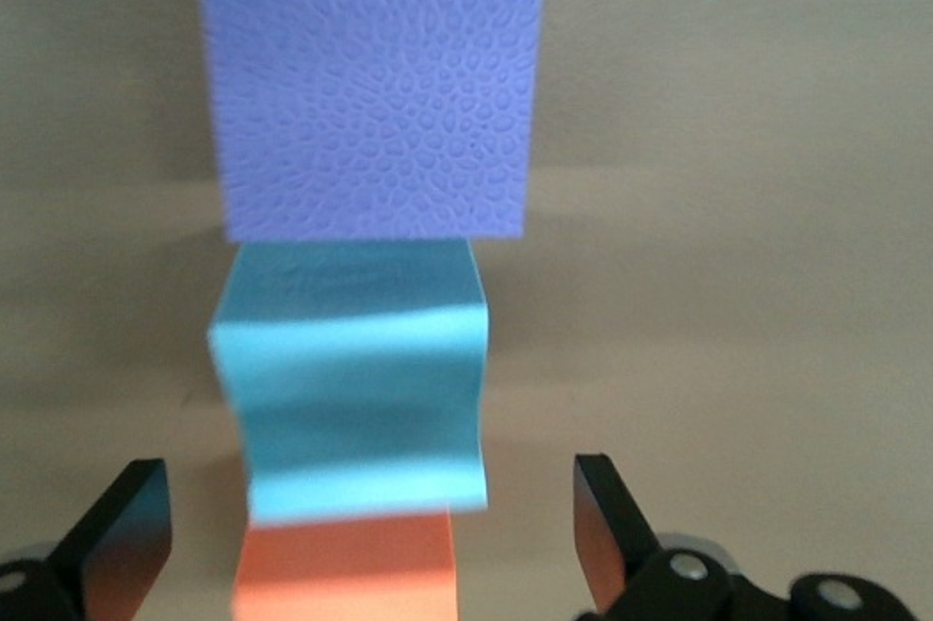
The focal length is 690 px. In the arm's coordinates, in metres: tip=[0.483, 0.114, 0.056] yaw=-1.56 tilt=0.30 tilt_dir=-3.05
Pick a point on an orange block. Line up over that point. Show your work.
Orange block: pixel (368, 579)
Spot straight below the gripper: (372, 469)
Offset right in the picture ≈ -0.004 m
Offset up in the picture ≈ -0.052 m
Picture right, in the arm's axes = (cos(yaw), sin(yaw)) = (cos(-1.56), sin(-1.56)) = (0.011, -1.000)
Picture up, in the arm's axes = (-sin(yaw), cos(yaw)) = (1.000, 0.011)
Move = offset right * picture right + offset up * picture up = -0.004 * (0.011, -1.000) + (-0.052) * (1.000, 0.011) = (-0.052, 0.003) m
Goal = tip + move = (0.483, 0.114) + (-0.052, 0.003) = (0.431, 0.117) m
Length of the move = sqrt((-0.052)^2 + 0.003^2) = 0.052 m
Lined up before moving (within 0.02 m)? 0.052 >= 0.02, so no
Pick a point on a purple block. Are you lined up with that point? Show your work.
Purple block: pixel (371, 47)
Spot straight below the gripper: (372, 469)
Offset right in the picture ≈ 0.003 m
Offset up in the picture ≈ 0.098 m
Picture right, in the arm's axes = (cos(yaw), sin(yaw)) = (cos(-1.56), sin(-1.56)) = (0.011, -1.000)
Picture up, in the arm's axes = (-sin(yaw), cos(yaw)) = (1.000, 0.011)
Move = offset right * picture right + offset up * picture up = 0.003 * (0.011, -1.000) + 0.098 * (1.000, 0.011) = (0.098, -0.002) m
Goal = tip + move = (0.483, 0.114) + (0.098, -0.002) = (0.581, 0.112) m
Length of the move = sqrt(0.098^2 + (-0.002)^2) = 0.098 m
Lined up (within 0.02 m)? 0.098 >= 0.02, so no
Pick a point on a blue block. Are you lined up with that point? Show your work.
Blue block: pixel (348, 345)
Spot straight below the gripper: (372, 469)
Offset right in the picture ≈ -0.004 m
Offset up in the picture ≈ 0.042 m
Picture right, in the arm's axes = (cos(yaw), sin(yaw)) = (cos(-1.56), sin(-1.56)) = (0.011, -1.000)
Picture up, in the arm's axes = (-sin(yaw), cos(yaw)) = (1.000, 0.011)
Move = offset right * picture right + offset up * picture up = -0.004 * (0.011, -1.000) + 0.042 * (1.000, 0.011) = (0.042, 0.004) m
Goal = tip + move = (0.483, 0.114) + (0.042, 0.004) = (0.525, 0.118) m
Length of the move = sqrt(0.042^2 + 0.004^2) = 0.042 m
Lined up (within 0.02 m)? 0.042 >= 0.02, so no
